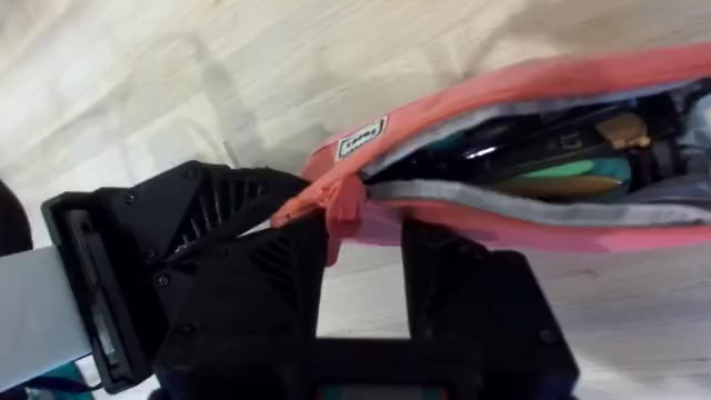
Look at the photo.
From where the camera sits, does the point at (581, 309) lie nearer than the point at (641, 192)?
no
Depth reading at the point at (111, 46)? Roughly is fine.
It's about 381 millimetres away.
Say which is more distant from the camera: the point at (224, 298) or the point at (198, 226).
The point at (198, 226) is further.
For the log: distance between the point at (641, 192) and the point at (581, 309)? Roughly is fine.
That's roughly 99 millimetres.
